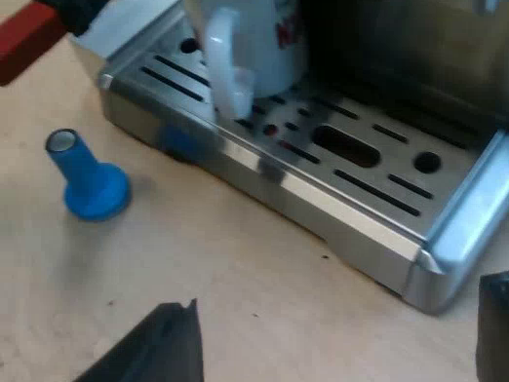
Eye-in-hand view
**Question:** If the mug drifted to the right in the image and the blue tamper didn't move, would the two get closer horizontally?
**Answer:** no

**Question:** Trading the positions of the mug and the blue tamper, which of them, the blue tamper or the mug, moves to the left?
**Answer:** the mug

